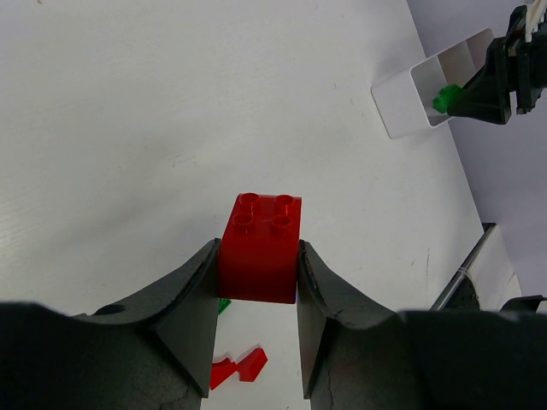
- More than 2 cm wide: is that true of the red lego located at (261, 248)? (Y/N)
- Y
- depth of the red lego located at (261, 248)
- 0.131 m
